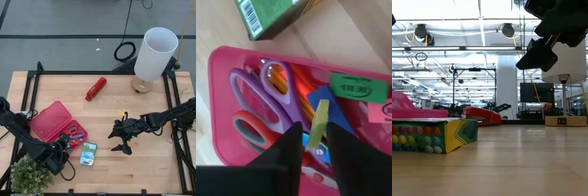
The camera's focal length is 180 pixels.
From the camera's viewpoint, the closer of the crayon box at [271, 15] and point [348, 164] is point [348, 164].
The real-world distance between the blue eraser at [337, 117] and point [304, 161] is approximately 6.0 cm.
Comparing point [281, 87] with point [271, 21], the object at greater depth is point [281, 87].
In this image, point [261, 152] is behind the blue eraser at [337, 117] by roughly 6.6 cm.
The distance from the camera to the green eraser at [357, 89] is 13.6 cm.
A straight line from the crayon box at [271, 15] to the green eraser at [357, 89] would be 9.1 cm long.
